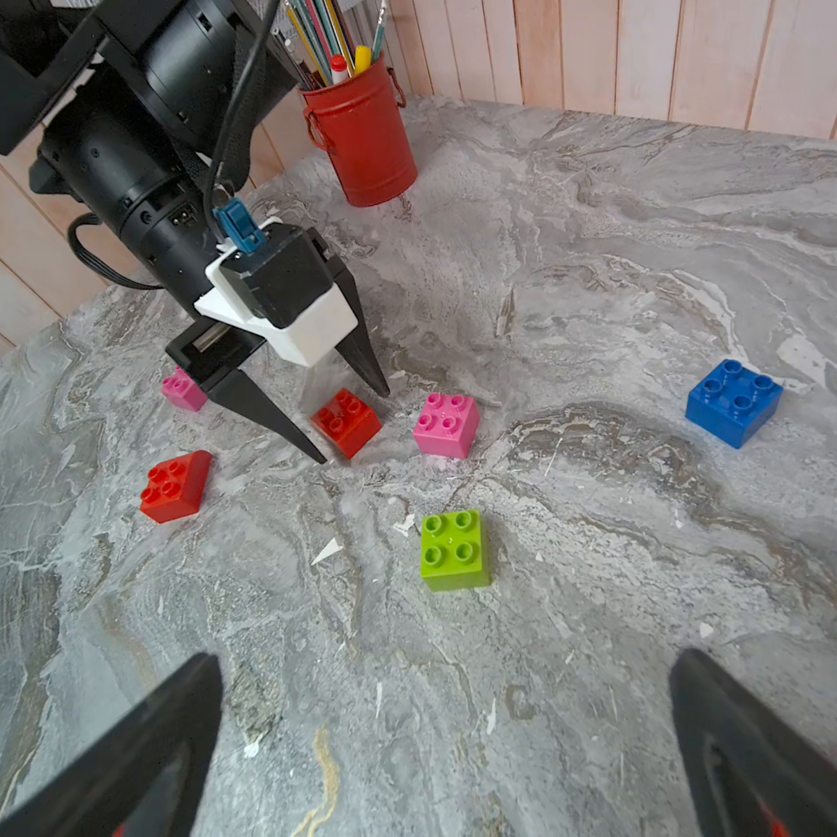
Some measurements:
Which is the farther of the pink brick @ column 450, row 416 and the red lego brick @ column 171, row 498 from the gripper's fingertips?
The red lego brick.
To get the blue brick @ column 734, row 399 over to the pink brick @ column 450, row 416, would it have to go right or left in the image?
Left.
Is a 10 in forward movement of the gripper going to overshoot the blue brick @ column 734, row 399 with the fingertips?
Yes.
